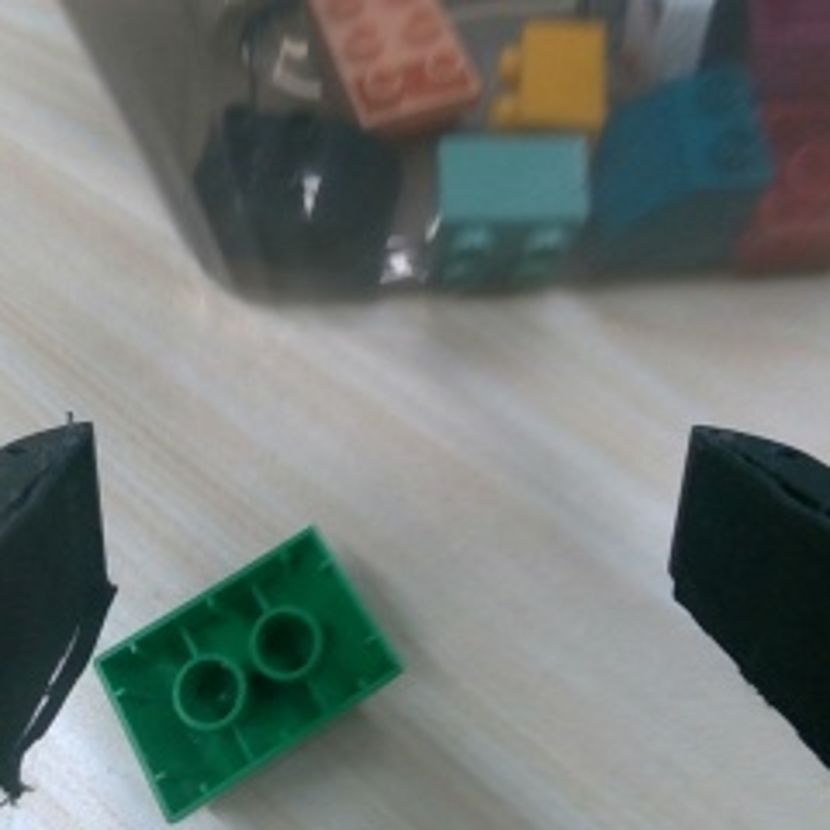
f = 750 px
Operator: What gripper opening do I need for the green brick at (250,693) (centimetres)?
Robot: 3.2 centimetres
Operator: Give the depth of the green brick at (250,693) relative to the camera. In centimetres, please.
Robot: That's 13.8 centimetres.
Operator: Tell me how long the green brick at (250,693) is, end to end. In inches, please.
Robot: Roughly 1.9 inches at its longest.
